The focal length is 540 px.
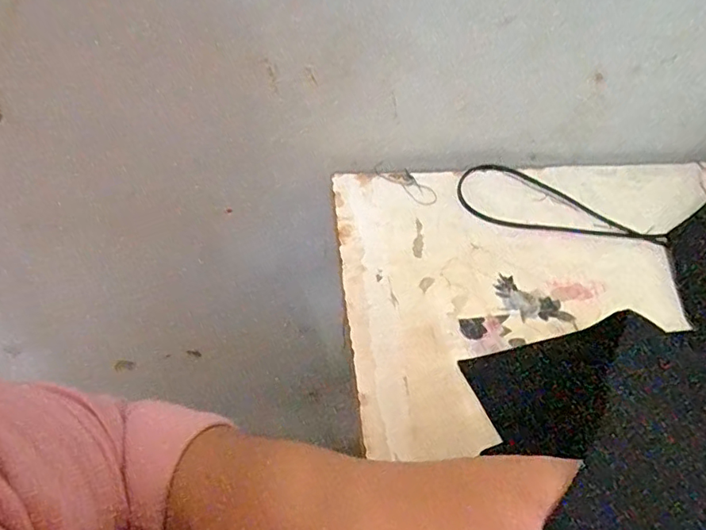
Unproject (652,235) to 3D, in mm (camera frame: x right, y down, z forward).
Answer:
(256, -25, 460)

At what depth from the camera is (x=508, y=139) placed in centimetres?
49.3

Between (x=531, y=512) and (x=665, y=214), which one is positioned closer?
(x=531, y=512)

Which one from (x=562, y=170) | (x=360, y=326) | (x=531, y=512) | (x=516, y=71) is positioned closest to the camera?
(x=531, y=512)

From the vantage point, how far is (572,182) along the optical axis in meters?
0.50

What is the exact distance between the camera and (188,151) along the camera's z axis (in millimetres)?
476

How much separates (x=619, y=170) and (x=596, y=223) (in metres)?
0.08

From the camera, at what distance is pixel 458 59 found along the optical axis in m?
0.43

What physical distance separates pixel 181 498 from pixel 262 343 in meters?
0.43

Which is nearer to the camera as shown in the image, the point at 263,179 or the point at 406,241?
the point at 406,241

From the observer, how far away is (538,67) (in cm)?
44.5

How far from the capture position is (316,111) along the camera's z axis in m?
0.46

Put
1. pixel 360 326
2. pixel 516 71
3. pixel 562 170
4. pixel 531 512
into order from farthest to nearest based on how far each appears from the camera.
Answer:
pixel 562 170 > pixel 516 71 > pixel 360 326 > pixel 531 512

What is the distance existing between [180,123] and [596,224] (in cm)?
36.1

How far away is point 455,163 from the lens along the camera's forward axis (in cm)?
50.4

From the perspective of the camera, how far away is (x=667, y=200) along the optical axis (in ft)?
1.58

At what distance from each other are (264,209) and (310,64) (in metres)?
0.16

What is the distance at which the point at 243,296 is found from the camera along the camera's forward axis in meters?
0.61

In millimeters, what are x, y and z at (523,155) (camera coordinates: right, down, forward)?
(161, -103, 509)

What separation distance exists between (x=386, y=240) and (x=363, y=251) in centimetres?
2.3

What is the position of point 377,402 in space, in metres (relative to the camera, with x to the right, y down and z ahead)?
(0.016, 0.093, 0.364)

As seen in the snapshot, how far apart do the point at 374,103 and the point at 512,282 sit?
0.19 metres

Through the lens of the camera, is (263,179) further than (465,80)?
Yes
